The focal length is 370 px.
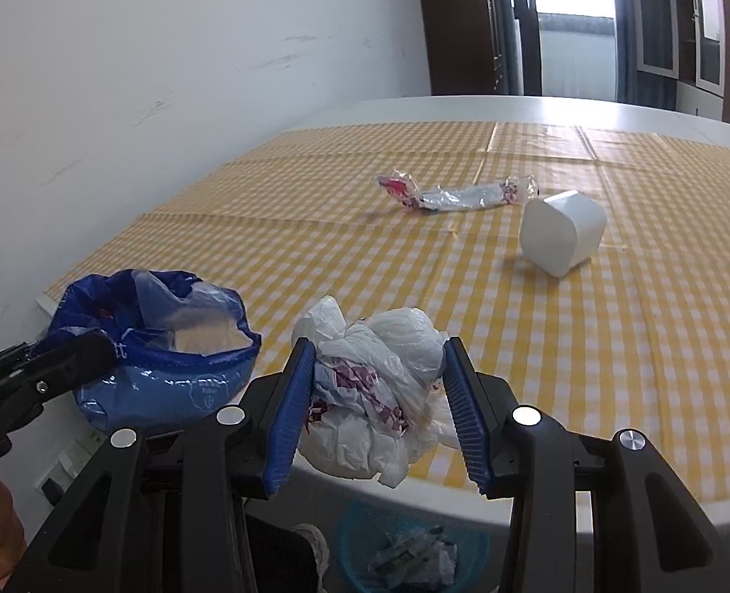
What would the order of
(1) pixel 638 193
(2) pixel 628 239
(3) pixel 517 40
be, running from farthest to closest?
(3) pixel 517 40, (1) pixel 638 193, (2) pixel 628 239

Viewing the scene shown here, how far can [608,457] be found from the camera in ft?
0.209

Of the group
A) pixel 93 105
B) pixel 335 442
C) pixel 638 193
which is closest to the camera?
pixel 335 442

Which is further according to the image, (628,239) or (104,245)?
(104,245)

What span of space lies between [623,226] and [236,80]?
94.9 centimetres

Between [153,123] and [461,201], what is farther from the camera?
[153,123]

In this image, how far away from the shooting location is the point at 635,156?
1.622ft

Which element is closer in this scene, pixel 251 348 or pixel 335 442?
pixel 335 442

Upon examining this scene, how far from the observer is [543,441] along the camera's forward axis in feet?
0.226

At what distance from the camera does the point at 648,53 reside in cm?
185.5

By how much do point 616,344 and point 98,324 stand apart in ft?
1.055

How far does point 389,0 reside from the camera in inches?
58.40

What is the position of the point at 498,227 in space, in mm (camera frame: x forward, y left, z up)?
(383, -146, 74)

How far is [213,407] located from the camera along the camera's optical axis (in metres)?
0.151

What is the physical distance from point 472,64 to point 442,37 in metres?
0.273

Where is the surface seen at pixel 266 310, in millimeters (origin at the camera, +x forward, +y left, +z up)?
(334, 91, -14)

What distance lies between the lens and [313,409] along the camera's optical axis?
11.3 centimetres

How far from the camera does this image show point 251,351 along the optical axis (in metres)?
0.171

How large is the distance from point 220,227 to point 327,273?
0.237 m

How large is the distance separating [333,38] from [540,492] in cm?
150.4

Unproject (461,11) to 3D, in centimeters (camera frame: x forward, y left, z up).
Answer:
(177.0, -60.8, 179.4)

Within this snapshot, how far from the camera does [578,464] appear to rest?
6.5 cm

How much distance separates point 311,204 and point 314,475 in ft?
1.281
